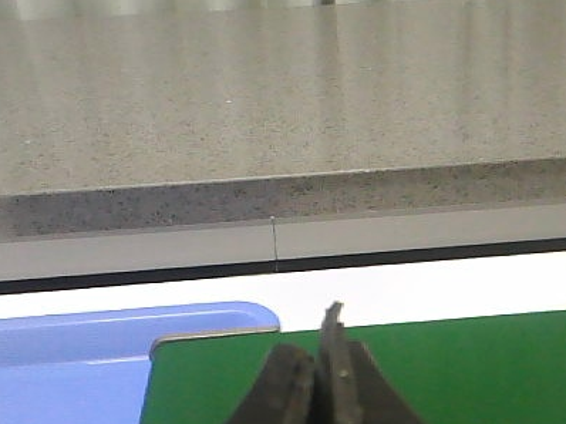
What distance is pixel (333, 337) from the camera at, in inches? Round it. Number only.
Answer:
4
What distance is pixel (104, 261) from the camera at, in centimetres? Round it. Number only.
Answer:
62
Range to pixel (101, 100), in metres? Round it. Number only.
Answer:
0.77
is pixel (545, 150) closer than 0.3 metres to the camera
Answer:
nope
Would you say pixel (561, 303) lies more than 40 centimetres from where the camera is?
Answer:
yep
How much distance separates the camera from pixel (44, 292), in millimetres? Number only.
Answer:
620
